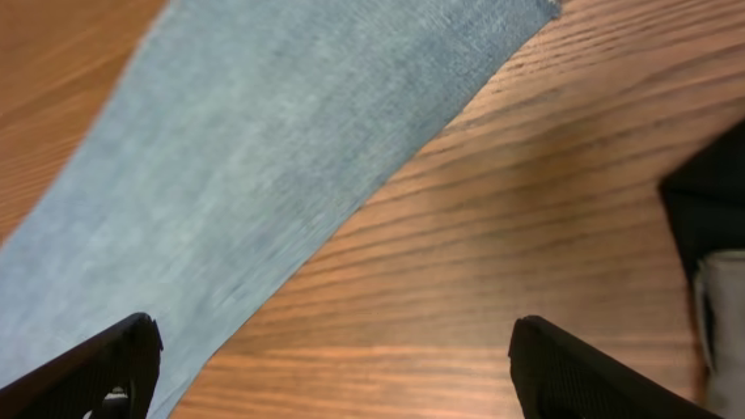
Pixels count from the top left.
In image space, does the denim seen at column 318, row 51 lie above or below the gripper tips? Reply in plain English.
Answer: The denim seen at column 318, row 51 appears above the gripper tips in the frame.
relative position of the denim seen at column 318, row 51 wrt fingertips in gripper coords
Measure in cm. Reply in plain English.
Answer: 0.9cm to the left, 4.0cm up and 16.4cm forward to reach the denim seen at column 318, row 51.
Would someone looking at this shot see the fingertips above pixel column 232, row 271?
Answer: No.
